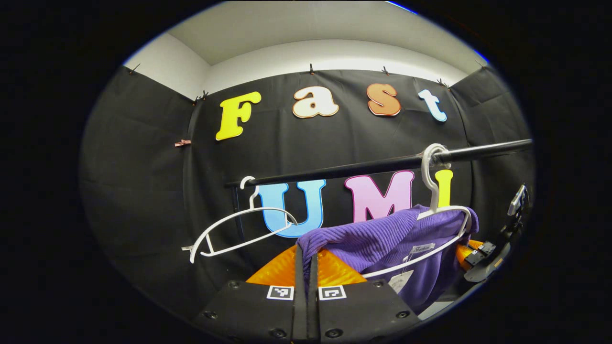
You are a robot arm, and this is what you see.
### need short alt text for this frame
Gripper handling clothing by a rail

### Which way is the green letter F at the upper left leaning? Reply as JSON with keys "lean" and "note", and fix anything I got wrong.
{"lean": "slightly tilted", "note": "the F is yellow, not green"}

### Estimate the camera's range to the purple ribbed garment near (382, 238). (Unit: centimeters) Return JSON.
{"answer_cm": 12}

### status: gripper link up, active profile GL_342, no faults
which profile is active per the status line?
GL_342

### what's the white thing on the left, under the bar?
an empty hanger

